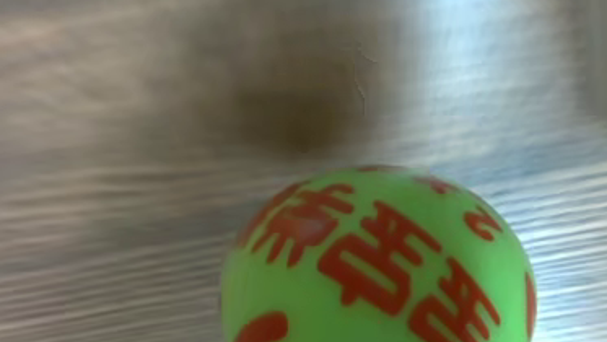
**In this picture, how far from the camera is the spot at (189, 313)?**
about 19.0 centimeters

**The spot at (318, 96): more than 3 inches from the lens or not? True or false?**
true

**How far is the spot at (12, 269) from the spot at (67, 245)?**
about 2.3 centimeters

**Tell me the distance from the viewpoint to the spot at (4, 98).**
about 17.4 centimeters

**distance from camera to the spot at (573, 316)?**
about 17.3 centimeters

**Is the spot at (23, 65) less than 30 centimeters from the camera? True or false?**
true

